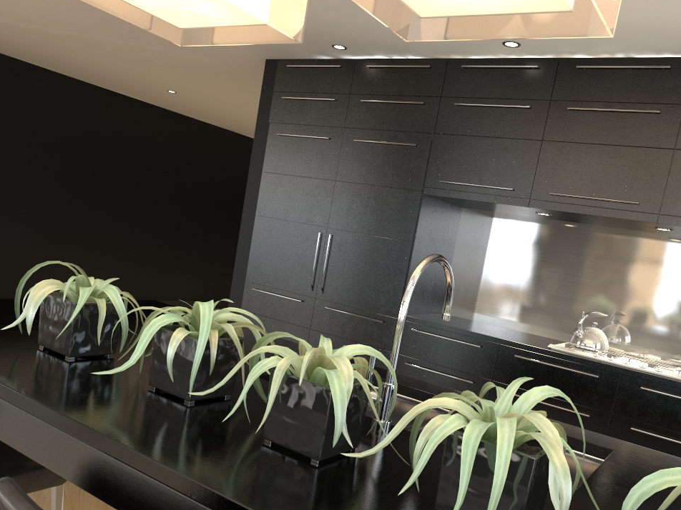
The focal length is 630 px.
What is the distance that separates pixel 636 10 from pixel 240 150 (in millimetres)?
7513

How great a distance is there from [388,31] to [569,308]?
2.18m

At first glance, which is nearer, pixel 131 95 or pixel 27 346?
pixel 27 346

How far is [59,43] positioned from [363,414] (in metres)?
5.72

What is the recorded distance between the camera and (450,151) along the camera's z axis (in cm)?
416

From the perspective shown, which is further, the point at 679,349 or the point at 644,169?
the point at 679,349

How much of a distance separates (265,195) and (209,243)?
489cm

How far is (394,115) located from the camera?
4412 millimetres

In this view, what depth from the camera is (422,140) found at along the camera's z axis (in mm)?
4283

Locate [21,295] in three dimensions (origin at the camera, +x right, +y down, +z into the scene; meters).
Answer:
(-3.70, 0.47, 7.32)

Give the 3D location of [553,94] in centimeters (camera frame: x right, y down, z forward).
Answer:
(125, -94, 383)

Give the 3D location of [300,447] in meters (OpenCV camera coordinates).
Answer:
(-0.08, 0.36, 1.17)

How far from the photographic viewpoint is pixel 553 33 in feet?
5.15

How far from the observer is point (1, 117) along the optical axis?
690 cm

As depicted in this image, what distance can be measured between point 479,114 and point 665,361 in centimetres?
192

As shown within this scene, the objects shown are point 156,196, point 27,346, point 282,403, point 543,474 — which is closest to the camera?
point 543,474

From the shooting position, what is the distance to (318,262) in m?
4.68

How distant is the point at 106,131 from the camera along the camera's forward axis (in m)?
7.96

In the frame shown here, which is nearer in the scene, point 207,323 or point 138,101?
point 207,323

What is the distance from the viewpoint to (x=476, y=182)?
160 inches

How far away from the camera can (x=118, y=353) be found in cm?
173

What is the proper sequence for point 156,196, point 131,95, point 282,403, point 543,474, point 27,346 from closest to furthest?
point 543,474 < point 282,403 < point 27,346 < point 131,95 < point 156,196

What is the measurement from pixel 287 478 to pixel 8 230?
7076 millimetres
